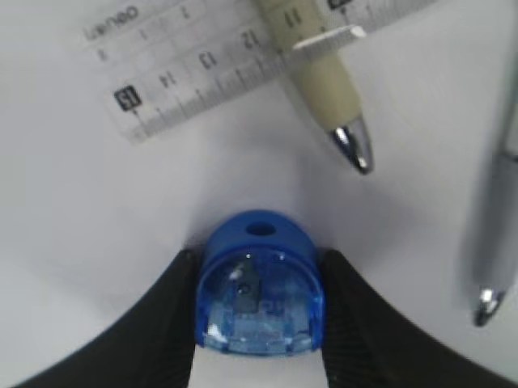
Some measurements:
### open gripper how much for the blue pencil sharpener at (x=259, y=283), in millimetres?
Somewhere near 31 mm.

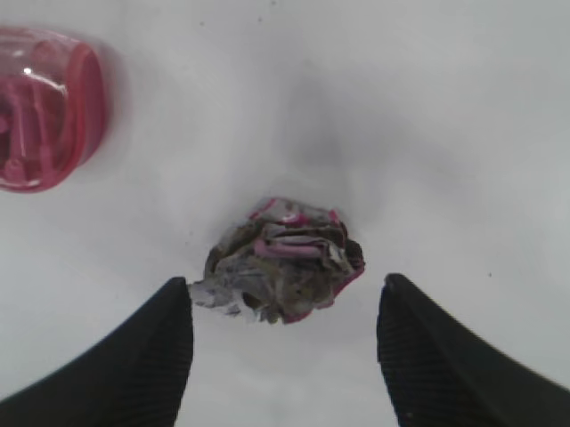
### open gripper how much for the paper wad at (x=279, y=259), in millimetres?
Somewhere near 48 mm.

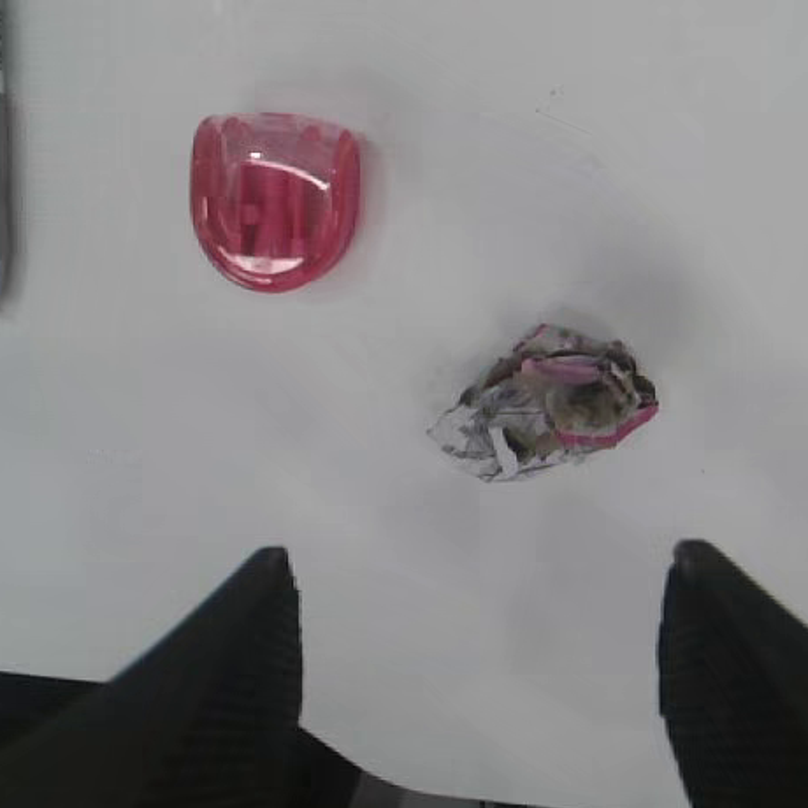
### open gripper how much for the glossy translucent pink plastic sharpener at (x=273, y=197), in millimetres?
Somewhere near 39 mm.

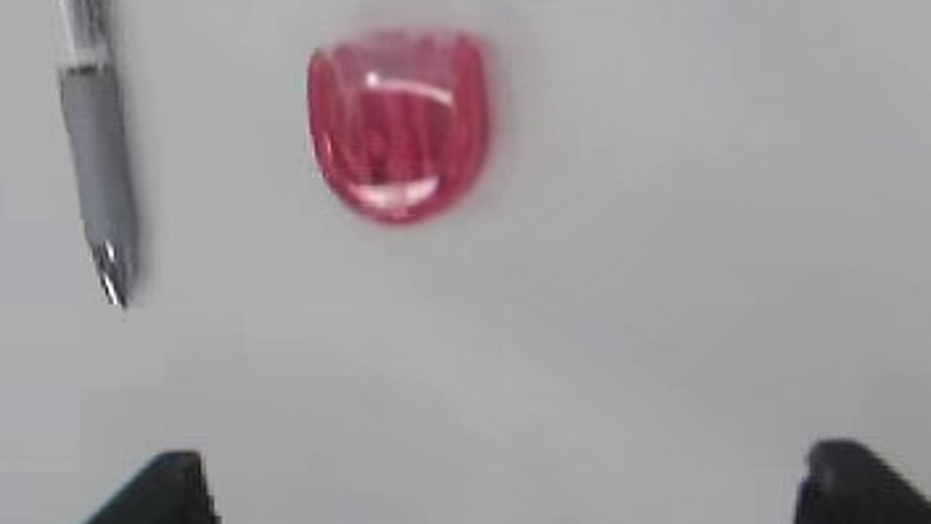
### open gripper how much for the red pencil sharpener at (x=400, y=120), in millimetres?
Somewhere near 38 mm.

